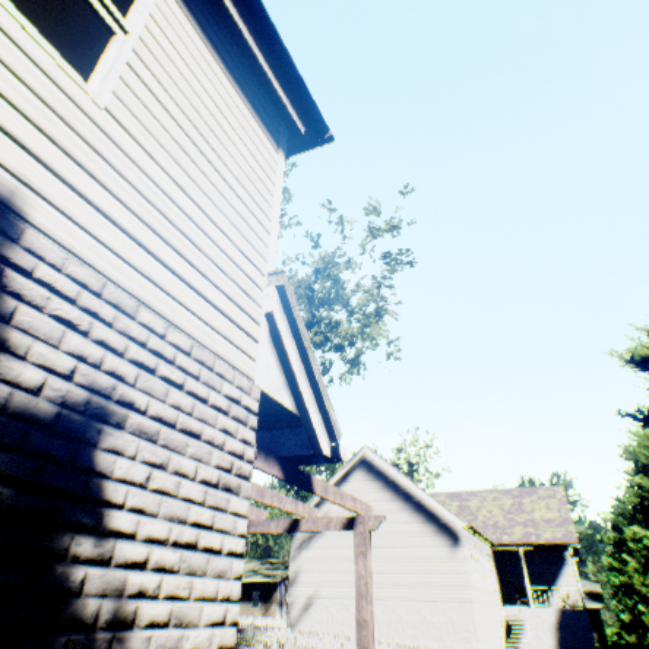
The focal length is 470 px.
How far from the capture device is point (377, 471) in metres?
29.8

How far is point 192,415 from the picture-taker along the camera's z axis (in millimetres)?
3014

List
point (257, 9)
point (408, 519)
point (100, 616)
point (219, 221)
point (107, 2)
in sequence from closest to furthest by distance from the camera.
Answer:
point (100, 616) → point (107, 2) → point (219, 221) → point (257, 9) → point (408, 519)

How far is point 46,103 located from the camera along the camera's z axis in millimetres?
2290

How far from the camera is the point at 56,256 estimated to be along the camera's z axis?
88.1 inches

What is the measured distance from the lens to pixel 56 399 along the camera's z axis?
7.06ft

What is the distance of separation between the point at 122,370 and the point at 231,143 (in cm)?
246

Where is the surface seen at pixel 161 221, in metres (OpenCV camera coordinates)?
(-1.09, -0.70, 3.01)

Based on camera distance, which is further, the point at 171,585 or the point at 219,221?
the point at 219,221

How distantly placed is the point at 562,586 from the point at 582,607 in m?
1.35

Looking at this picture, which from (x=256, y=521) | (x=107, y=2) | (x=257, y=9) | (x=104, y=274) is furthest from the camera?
(x=256, y=521)

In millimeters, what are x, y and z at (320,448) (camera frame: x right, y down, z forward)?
(-50, 1098, 4482)

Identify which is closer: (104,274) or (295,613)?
(104,274)

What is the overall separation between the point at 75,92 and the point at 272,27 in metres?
2.69

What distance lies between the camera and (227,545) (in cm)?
315

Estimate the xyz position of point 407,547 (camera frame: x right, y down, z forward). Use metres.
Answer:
(4.39, 11.85, 27.32)

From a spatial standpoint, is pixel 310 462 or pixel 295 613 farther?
pixel 295 613

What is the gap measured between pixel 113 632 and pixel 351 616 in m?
28.4

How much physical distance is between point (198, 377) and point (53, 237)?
128cm

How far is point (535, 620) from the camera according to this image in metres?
32.1

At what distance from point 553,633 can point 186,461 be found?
1441 inches

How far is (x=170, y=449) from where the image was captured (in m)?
2.79

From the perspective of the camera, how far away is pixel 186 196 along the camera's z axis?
130 inches
